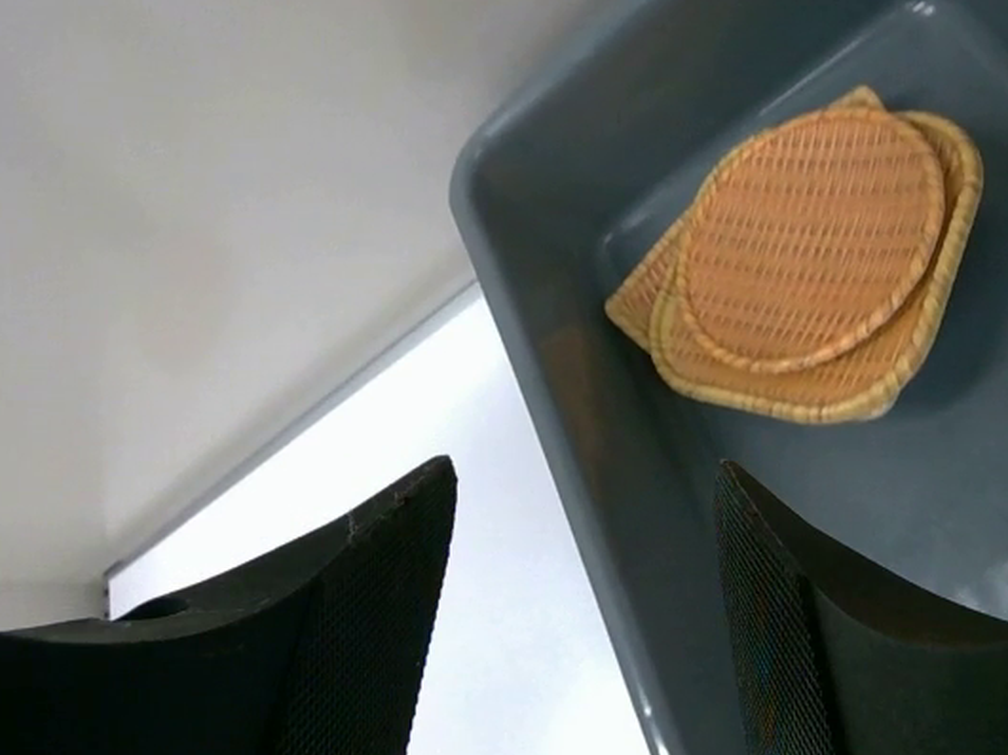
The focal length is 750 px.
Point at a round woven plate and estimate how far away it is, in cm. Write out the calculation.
Pixel: (811, 232)
Edge pixels: (676, 294), (942, 187)
Size in pixels = sqrt((942 - 676)^2 + (294 - 187)^2) = 287 px
Physical size: about 17.6 cm
Depth = focal length * physical size / size in pixels = 750 * 17.6 / 287 = 46.0 cm
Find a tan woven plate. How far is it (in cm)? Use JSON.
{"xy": [853, 386], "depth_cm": 40.7}
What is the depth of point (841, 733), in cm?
6.7
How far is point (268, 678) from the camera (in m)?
0.071
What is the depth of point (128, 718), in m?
0.052
